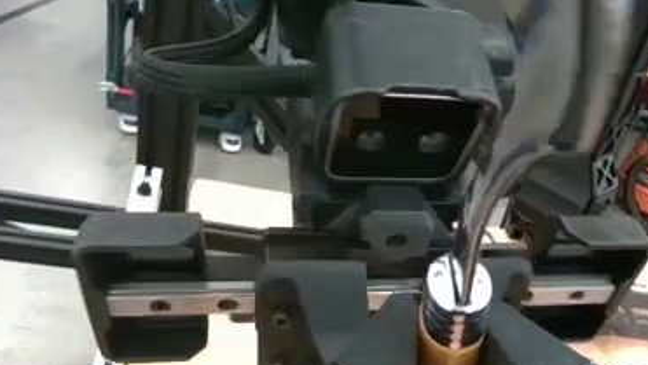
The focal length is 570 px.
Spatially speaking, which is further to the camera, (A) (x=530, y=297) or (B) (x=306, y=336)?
(A) (x=530, y=297)

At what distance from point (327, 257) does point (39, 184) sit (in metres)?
2.21

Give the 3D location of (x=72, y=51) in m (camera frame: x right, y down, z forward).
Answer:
(-1.367, -0.715, 3.306)

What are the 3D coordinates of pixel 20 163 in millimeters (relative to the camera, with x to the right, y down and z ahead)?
(-1117, -67, 2229)

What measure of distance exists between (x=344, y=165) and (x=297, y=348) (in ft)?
0.18

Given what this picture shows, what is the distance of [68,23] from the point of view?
3.70 meters

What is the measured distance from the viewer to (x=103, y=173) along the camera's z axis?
2270 millimetres

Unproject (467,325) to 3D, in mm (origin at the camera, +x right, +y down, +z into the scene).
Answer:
(22, 22, 84)

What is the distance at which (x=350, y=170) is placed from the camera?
0.17 meters

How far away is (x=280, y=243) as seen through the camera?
0.543 feet

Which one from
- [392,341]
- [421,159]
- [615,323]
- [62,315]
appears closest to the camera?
[392,341]

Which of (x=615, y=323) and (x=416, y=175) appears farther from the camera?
(x=615, y=323)

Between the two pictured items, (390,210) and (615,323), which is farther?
(615,323)

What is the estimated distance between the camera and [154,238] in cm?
17.6

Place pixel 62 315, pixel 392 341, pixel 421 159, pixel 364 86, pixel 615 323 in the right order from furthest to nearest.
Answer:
pixel 62 315
pixel 615 323
pixel 421 159
pixel 364 86
pixel 392 341

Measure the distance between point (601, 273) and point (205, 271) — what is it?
5.38 inches

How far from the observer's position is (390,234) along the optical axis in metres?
0.17

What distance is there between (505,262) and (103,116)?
2761mm

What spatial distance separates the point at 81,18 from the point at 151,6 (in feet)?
12.78

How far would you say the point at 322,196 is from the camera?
0.562 ft

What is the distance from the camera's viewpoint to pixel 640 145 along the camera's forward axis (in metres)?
2.80

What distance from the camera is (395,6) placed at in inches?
6.02

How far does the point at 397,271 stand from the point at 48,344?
1.52 meters
